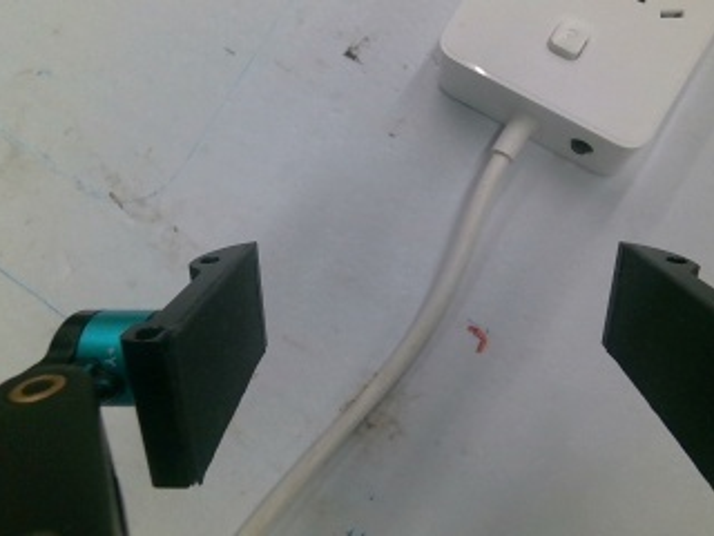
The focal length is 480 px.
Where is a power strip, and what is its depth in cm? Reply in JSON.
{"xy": [585, 63], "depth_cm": 17.4}
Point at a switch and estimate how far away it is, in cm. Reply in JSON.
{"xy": [572, 34], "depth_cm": 17.5}
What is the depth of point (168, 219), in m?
0.21
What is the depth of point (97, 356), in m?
0.08
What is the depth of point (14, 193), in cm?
22.5
